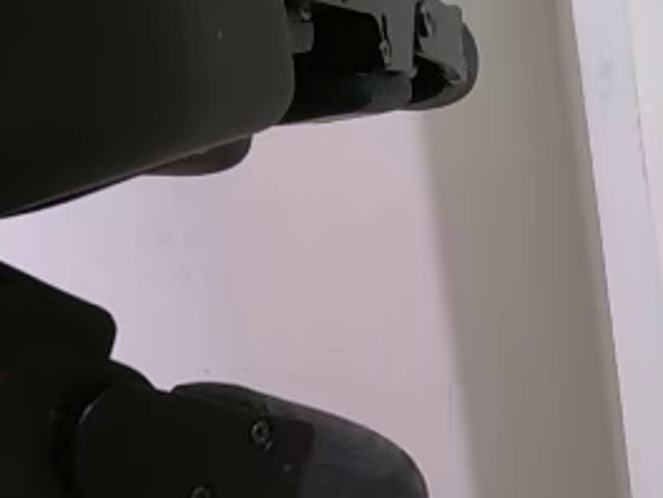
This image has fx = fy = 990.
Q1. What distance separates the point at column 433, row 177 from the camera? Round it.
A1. Relative to the camera, the point at column 433, row 177 sits at a depth of 22 inches.

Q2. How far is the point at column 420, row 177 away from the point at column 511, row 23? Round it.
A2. The segment joining the point at column 420, row 177 and the point at column 511, row 23 has a length of 4 inches.

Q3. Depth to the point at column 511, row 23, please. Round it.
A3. The distance between the lens and the point at column 511, row 23 is 22 inches.

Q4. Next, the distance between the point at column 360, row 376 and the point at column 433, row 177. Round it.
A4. The actual distance between the point at column 360, row 376 and the point at column 433, row 177 is close to 5 inches.

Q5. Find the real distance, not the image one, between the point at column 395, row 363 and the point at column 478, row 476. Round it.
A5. Going straight from the point at column 395, row 363 to the point at column 478, row 476 covers 3 inches.

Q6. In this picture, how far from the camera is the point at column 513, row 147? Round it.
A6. The distance between the camera and the point at column 513, row 147 comes out to 22 inches.

